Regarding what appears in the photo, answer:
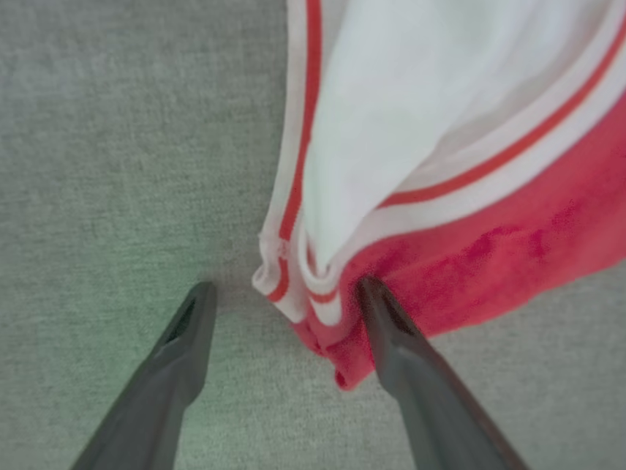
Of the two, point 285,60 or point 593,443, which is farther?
point 593,443

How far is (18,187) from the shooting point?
0.353 ft

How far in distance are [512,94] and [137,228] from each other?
0.115 m

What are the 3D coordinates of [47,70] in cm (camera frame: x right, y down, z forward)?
(-7.8, -4.8, 10.0)

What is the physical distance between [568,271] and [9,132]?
0.177 meters

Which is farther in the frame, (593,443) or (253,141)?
(593,443)

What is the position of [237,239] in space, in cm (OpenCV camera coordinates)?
(-2.4, 0.1, 11.3)

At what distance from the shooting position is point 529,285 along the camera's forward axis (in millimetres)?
116

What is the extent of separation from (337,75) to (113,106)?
0.223ft

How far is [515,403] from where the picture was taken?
13.5cm

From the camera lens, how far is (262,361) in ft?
0.403

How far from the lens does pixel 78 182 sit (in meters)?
0.109

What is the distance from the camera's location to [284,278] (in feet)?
0.371

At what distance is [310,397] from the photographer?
0.420ft

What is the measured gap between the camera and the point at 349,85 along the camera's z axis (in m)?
0.086

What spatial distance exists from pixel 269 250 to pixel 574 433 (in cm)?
13.5

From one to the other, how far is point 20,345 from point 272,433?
0.312 ft

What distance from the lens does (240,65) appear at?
10.4cm

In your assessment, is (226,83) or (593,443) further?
(593,443)

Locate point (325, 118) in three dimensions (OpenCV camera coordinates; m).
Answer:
(0.003, -0.030, 0.092)

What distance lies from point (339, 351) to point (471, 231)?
0.181 ft
